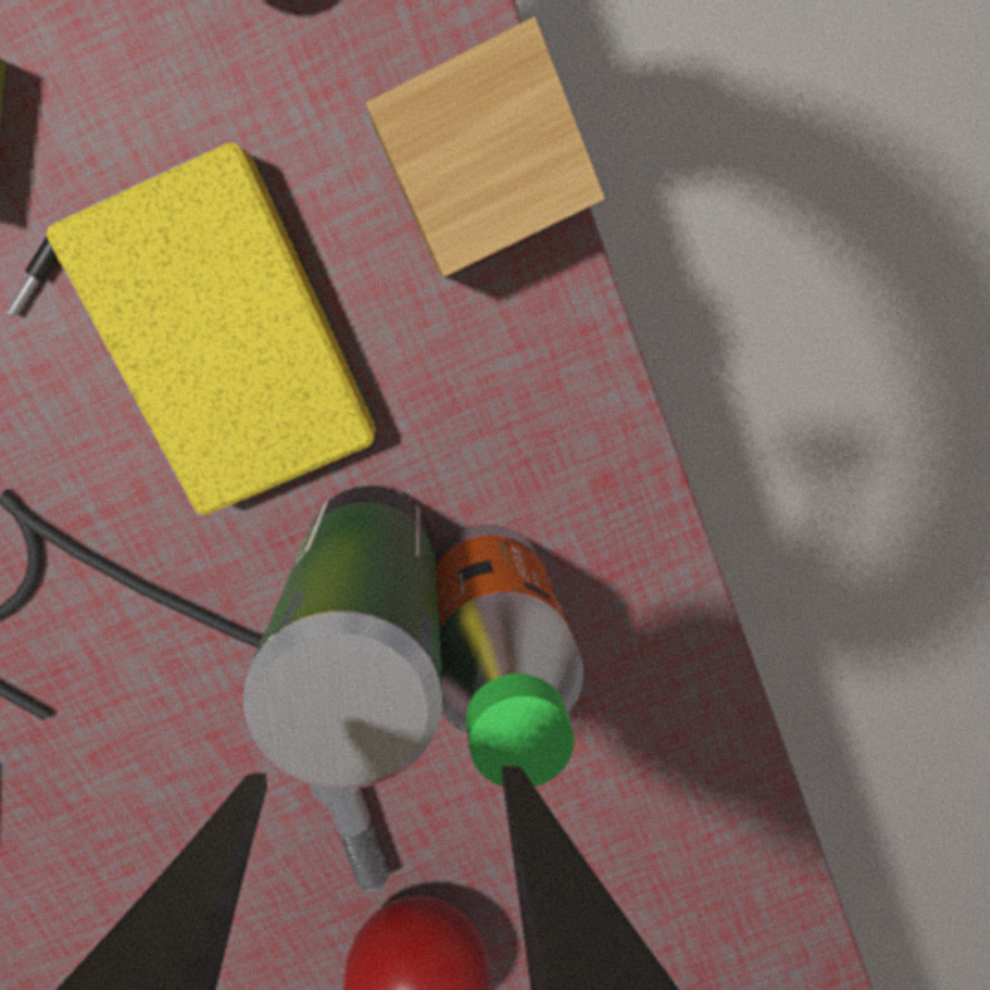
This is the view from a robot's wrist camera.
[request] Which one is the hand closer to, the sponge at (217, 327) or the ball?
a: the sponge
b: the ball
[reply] a: the sponge
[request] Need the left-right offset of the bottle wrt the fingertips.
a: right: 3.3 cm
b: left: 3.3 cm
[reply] a: right: 3.3 cm
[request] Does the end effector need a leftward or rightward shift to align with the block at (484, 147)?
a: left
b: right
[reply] b: right
